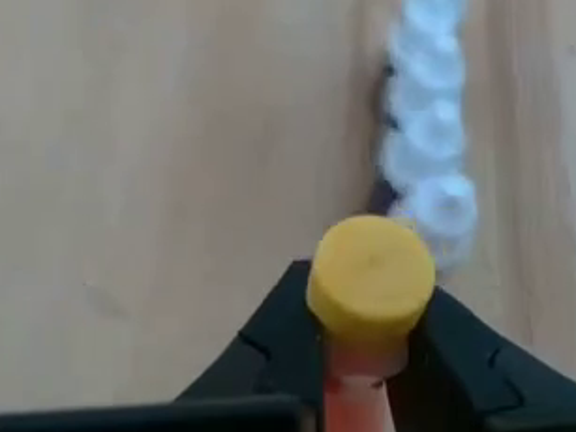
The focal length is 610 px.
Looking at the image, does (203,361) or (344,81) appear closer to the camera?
(203,361)

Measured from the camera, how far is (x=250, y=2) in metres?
0.210

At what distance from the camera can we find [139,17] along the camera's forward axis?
20.2cm

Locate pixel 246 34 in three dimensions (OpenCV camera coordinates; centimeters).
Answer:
(-1.4, -6.2, 20.3)

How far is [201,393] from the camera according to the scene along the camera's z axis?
0.065 metres

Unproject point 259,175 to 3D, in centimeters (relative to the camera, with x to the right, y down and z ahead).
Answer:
(-0.8, -1.2, 17.8)

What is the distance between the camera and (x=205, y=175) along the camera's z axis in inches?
6.93

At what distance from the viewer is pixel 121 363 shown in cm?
15.0

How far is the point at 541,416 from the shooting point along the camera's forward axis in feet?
0.190

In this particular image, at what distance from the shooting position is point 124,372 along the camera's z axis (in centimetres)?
14.9

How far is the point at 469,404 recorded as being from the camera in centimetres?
6.2

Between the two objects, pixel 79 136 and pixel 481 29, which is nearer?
pixel 79 136

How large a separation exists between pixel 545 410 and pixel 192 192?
12.8 cm

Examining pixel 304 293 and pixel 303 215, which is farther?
pixel 303 215

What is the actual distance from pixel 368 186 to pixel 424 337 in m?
0.105

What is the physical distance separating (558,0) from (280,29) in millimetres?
109

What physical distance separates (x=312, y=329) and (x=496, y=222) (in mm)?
114

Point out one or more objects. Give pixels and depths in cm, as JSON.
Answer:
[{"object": "yellow cap", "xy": [372, 271], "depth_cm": 8.0}]
